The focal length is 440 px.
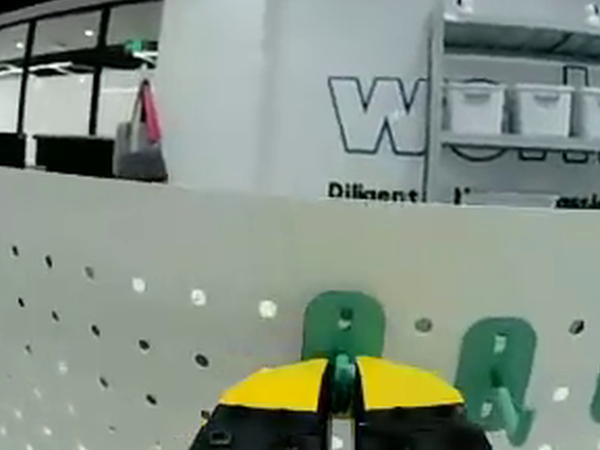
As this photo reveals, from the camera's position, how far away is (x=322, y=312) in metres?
0.132

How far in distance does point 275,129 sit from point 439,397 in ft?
8.338

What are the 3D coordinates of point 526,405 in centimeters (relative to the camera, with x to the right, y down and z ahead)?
(7.4, 6.5, 12.7)

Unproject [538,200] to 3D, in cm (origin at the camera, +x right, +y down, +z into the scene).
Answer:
(126.2, -9.9, 208.7)

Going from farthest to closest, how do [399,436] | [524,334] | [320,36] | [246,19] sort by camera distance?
[320,36] → [246,19] → [524,334] → [399,436]

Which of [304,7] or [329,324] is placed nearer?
[329,324]

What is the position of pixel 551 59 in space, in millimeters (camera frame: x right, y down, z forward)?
(1453, -926, 2103)

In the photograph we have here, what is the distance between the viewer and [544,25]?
5.465 feet

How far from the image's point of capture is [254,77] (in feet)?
7.530

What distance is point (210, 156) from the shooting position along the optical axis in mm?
2407

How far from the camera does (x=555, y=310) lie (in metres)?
0.120

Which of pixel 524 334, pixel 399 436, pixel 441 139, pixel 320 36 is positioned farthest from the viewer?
pixel 320 36

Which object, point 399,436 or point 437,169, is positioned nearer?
point 399,436

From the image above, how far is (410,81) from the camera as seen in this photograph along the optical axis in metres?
2.343

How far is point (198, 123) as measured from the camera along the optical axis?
2402mm

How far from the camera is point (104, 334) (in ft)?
0.546

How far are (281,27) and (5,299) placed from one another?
8.485 ft

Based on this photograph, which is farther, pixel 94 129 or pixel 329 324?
pixel 94 129

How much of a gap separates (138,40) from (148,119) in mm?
1281

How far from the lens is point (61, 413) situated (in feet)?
0.611

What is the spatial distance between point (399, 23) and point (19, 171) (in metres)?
2.536

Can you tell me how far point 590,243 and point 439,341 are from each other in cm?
5.7

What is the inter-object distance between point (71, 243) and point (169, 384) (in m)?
0.068
